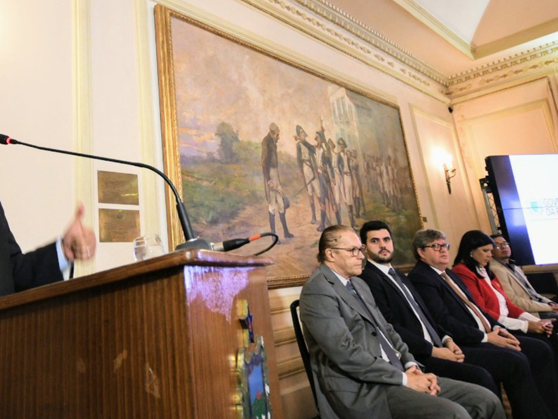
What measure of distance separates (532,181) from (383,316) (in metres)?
4.26

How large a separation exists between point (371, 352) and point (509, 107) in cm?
654

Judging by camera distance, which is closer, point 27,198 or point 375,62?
point 27,198

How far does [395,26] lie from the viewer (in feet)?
20.7

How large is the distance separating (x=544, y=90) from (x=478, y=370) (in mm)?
6083

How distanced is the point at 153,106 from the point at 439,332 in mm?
2394

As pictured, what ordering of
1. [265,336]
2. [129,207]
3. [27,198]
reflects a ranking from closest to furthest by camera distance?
[265,336] → [27,198] → [129,207]

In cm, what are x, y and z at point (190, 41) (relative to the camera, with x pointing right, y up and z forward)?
(-68, 129, 363)

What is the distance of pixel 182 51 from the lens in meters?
3.55

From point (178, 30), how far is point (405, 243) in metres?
3.57

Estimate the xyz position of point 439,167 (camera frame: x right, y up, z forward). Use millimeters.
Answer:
(2189, 610, 7337)

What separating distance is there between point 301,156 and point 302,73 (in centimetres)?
91

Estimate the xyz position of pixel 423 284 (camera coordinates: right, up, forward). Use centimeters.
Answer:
(94, -50, 358)

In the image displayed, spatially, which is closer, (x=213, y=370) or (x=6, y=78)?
(x=213, y=370)

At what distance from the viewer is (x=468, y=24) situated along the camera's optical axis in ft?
23.5

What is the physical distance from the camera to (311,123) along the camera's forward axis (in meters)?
4.85

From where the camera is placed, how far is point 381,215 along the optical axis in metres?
5.58

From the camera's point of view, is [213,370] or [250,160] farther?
[250,160]

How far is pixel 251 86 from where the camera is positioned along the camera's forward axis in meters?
4.14

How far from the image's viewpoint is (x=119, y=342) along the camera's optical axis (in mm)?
640

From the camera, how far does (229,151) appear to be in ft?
12.3

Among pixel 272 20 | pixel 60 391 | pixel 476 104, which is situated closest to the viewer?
pixel 60 391

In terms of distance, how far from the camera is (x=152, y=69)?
3.30 m
